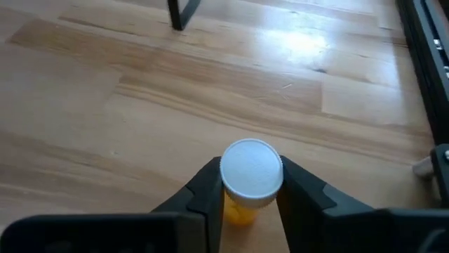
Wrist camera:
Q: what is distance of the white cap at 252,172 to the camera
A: About 9.0 centimetres
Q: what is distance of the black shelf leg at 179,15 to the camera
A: About 21.9 centimetres
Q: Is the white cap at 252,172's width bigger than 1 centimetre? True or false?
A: True
